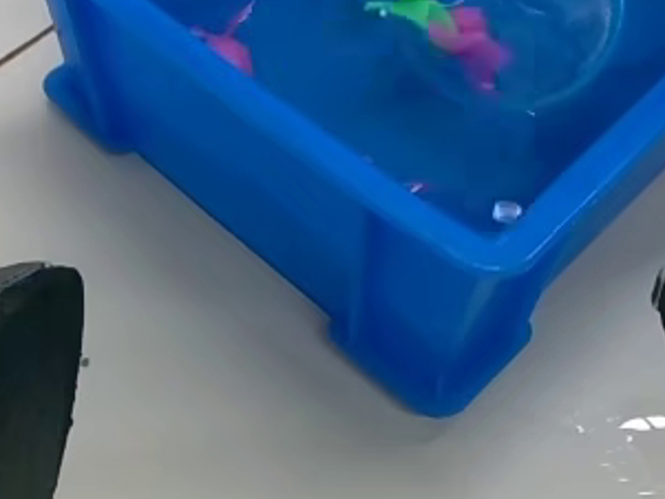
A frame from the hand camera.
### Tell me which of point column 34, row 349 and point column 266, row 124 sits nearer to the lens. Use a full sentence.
When point column 34, row 349 and point column 266, row 124 are compared by distance to the camera, the closer is point column 34, row 349.

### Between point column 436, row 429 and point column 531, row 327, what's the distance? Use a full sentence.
A string stretched from point column 436, row 429 to point column 531, row 327 would measure 40 mm.

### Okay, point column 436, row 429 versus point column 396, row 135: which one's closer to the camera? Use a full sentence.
Point column 436, row 429 and point column 396, row 135 differ in depth, and the closer of them is point column 436, row 429.

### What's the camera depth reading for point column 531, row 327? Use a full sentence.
Point column 531, row 327 appears at a camera distance of 246 mm.

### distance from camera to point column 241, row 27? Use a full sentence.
The depth of point column 241, row 27 is 313 mm.

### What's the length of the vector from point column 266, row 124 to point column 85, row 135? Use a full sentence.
Measured point to point, point column 266, row 124 and point column 85, row 135 are 113 mm apart.

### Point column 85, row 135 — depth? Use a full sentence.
The estimated depth of point column 85, row 135 from the camera is 301 mm.

